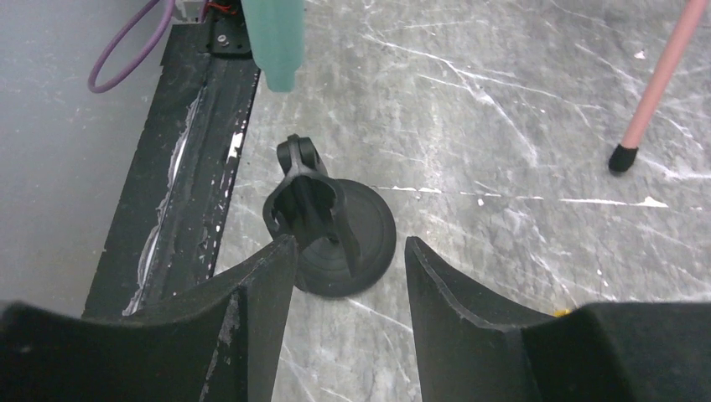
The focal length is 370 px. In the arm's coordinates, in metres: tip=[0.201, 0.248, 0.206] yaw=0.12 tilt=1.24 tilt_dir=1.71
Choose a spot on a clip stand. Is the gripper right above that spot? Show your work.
Clip stand: pixel (327, 209)
Spot straight below the gripper: (371, 297)
Error right in the picture ≈ -0.015 m
Error up in the picture ≈ 0.026 m
Picture right, in the arm's axes = (cos(yaw), sin(yaw)) = (cos(0.12), sin(0.12)) = (0.993, 0.120)
Picture up, in the arm's axes = (-sin(yaw), cos(yaw)) = (-0.120, 0.993)
Move = error right · picture right + error up · picture up = -0.015 · (0.993, 0.120) + 0.026 · (-0.120, 0.993) = (-0.018, 0.024) m
New position = tip + move = (0.201, 0.248) + (-0.018, 0.024) = (0.183, 0.272) m
Length of the move = √((-0.018)² + 0.024²) = 0.030 m
Lined up (within 0.02 m)? 0.030 ≥ 0.02, so no
